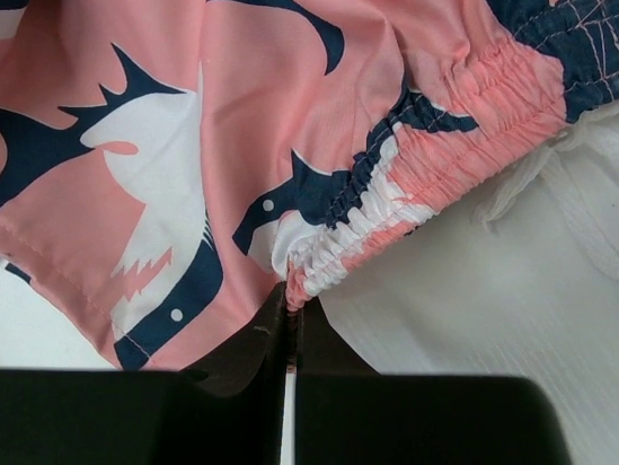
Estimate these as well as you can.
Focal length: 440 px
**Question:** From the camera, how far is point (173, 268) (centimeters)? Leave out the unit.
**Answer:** 16.6

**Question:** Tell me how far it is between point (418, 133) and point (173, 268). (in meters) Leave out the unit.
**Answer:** 0.104

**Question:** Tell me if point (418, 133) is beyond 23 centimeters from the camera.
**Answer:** no

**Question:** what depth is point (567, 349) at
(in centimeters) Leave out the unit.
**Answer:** 15.1

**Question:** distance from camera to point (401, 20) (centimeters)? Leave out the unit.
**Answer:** 11.5

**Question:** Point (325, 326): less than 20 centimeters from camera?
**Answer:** yes

